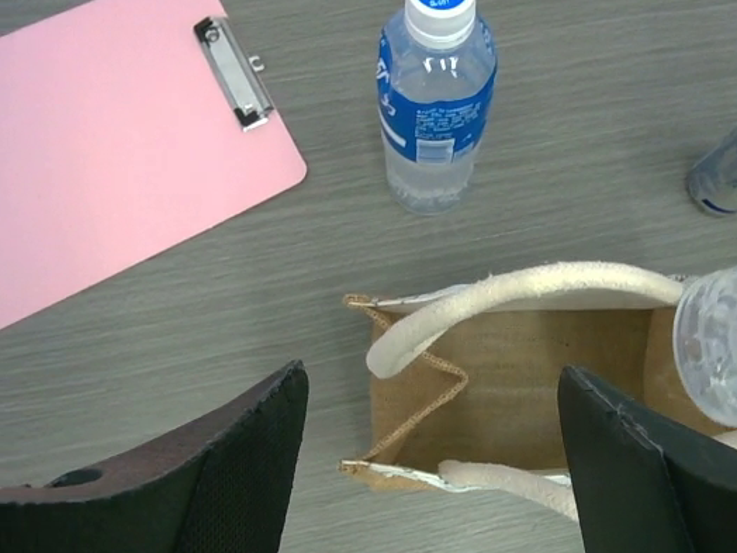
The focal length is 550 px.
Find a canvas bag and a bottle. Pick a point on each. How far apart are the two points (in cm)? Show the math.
Canvas bag: pixel (507, 320), depth ≈ 40.6 cm
Bottle: pixel (438, 61), depth ≈ 25.2 cm
Offset in the image plane ≈ 13.0 cm
Depth offset = 40.6 - 25.2 = 15.4 cm
Straight-line distance = √(offset in the image plane² + depth offset²) = √(13.0² + 15.4²) = 20.2 cm
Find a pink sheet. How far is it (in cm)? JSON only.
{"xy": [128, 155], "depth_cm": 41.8}
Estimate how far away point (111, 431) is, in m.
0.38
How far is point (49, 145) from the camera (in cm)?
41.6
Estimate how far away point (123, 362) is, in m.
0.39
